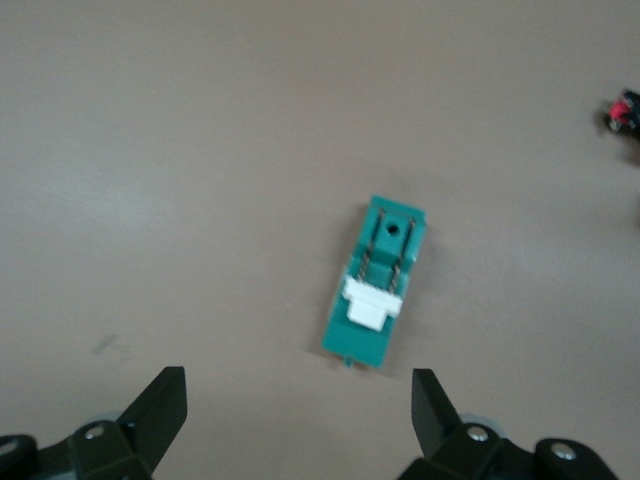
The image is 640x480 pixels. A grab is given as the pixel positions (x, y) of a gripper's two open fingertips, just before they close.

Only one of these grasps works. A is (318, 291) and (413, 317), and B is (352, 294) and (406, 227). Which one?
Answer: A

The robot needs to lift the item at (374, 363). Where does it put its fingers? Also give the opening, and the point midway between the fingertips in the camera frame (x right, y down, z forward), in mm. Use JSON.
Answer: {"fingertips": [[330, 270], [413, 297]], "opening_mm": 65, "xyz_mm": [36, 30, 289]}

